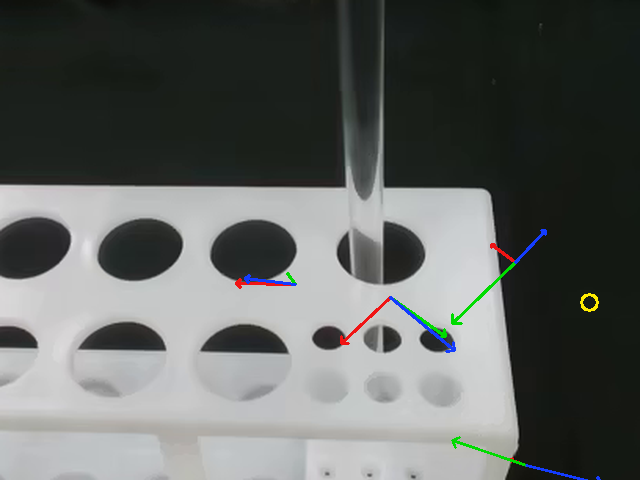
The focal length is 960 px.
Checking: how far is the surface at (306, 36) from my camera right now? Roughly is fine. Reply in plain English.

Relative to the camera, the surface at (306, 36) sits at a depth of 42cm.

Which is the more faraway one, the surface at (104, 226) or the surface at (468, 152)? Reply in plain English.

For the surface at (104, 226) versus the surface at (468, 152), the deeper object is the surface at (468, 152).

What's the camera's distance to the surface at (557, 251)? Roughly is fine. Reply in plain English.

The camera depth at the surface at (557, 251) is 35cm.

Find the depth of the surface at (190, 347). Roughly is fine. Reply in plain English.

The picture puts the surface at (190, 347) at a depth of 22cm.

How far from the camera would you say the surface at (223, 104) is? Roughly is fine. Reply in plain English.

The range from the camera to the surface at (223, 104) is 39cm.

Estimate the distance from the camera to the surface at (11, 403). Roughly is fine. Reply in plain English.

The depth of the surface at (11, 403) is 21cm.

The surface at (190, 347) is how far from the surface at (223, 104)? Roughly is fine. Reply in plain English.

distance from the surface at (223, 104) to the surface at (190, 347) is roughly 19cm

